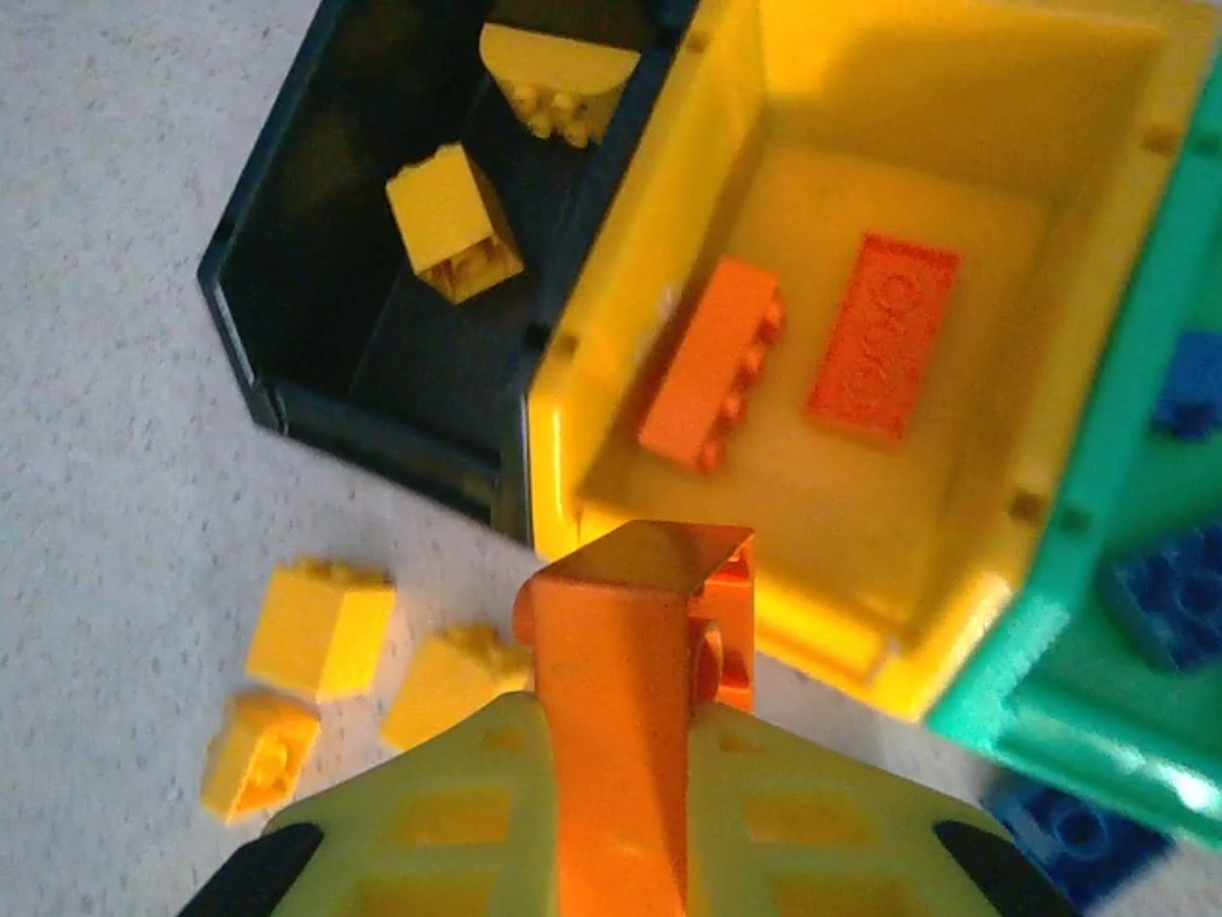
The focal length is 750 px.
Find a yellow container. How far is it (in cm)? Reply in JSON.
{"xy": [1003, 132], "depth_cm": 21.5}
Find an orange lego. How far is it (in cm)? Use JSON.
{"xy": [871, 377], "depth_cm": 23.6}
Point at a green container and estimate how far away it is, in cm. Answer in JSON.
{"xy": [1058, 698], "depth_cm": 18.2}
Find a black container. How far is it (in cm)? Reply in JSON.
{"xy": [358, 363], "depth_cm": 29.6}
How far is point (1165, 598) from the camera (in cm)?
19.9
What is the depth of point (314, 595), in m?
0.253
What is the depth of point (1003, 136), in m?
0.217
